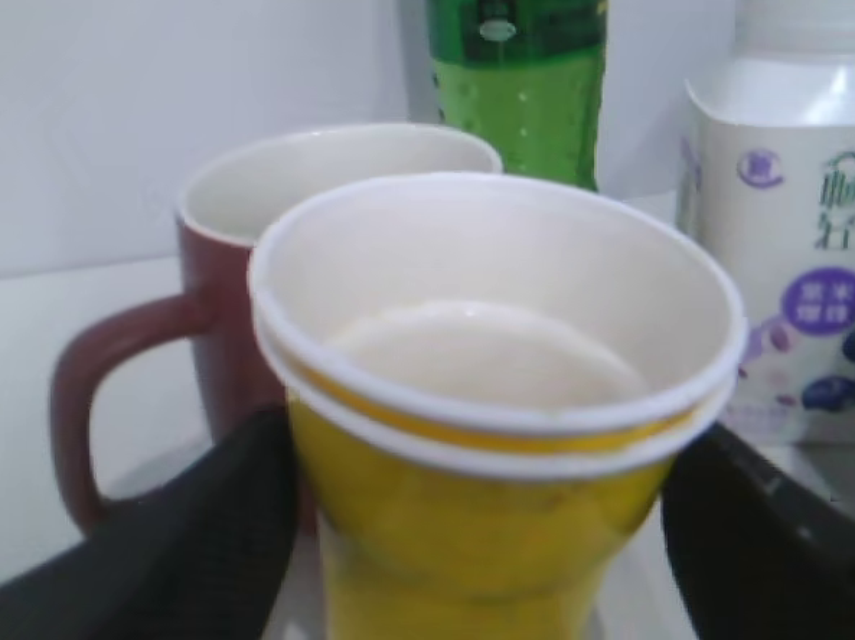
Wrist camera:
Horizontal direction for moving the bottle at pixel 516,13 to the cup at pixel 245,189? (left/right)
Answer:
left
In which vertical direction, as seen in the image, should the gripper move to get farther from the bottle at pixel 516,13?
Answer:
down
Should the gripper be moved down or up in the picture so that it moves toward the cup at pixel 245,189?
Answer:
up
